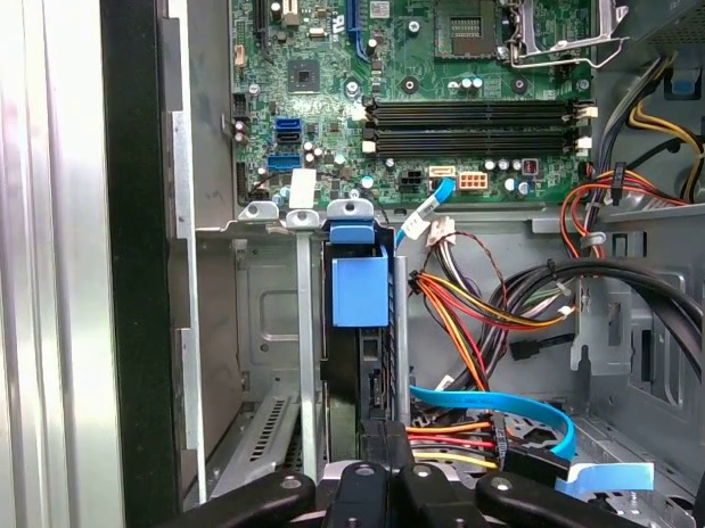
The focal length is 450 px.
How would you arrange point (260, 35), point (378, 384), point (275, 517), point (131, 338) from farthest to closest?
point (260, 35), point (378, 384), point (131, 338), point (275, 517)

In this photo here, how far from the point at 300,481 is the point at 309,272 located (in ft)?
0.275

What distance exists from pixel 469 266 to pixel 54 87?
1.070 ft

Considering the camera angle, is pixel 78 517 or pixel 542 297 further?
pixel 78 517

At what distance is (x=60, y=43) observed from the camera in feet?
1.053

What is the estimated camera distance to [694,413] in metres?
0.223

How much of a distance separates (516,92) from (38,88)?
34.0 cm

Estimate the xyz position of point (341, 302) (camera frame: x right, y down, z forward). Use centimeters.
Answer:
(-0.4, 1.4, 17.1)

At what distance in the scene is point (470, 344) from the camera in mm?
260

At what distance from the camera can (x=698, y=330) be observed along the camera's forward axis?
20.6 centimetres

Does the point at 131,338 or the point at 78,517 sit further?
the point at 78,517

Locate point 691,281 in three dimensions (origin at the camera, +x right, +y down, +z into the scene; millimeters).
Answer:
(170, 9, 222)

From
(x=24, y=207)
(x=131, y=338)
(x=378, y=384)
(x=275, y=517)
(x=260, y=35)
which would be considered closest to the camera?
(x=275, y=517)

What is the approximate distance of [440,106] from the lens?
0.999 ft

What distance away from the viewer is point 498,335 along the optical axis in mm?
272

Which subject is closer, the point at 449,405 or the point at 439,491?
the point at 439,491

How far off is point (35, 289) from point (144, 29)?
26.1 centimetres

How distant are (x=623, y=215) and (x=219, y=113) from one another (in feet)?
0.835

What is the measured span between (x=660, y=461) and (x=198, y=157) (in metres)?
0.307

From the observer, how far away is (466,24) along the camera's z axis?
1.003 ft

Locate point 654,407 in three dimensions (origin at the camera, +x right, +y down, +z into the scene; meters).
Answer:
(0.172, 0.082, 0.253)

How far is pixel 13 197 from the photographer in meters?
0.326

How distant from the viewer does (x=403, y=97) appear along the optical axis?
0.308 metres
